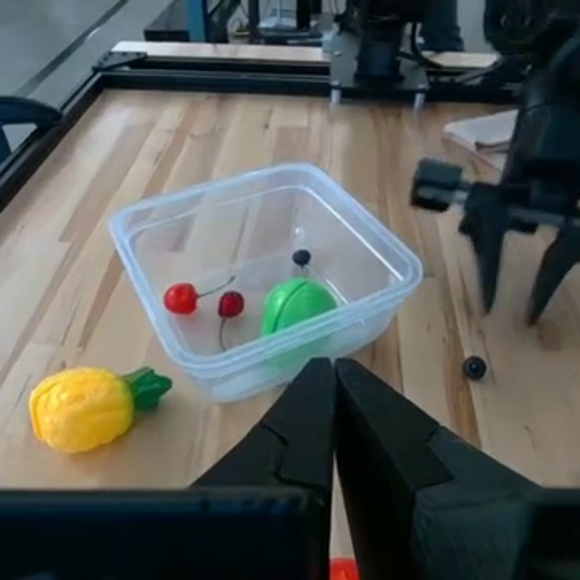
Quick one: fingertip distance to the yellow fruit at x=87, y=401?
Answer:
roughly 22.3 cm
What's the left-right separation from the fingertips to the tiny red cherry at x=181, y=295?
Answer:
9.3 cm to the left
How far to go forward till I'm level with the tiny red cherry at x=181, y=295?
Answer:
roughly 26.2 cm
